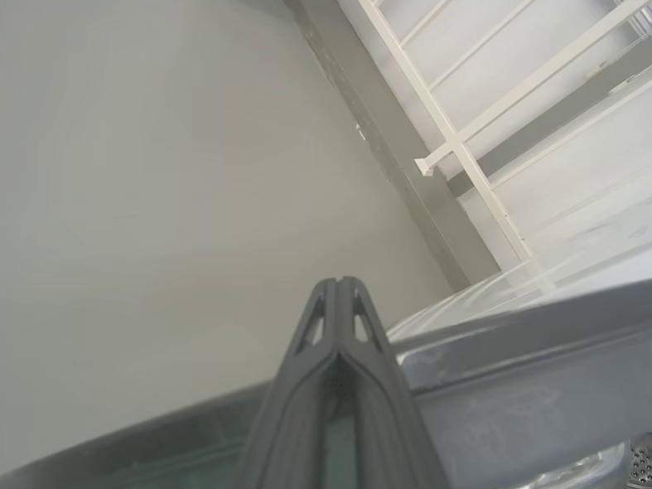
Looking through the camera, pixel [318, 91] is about 121.7 cm away.
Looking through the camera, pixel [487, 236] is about 119.4 cm away.
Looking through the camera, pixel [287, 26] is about 129.7 cm away.
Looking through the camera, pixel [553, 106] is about 100.0 cm away.
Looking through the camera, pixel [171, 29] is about 95.6 cm away.
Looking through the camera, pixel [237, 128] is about 93.6 cm away.
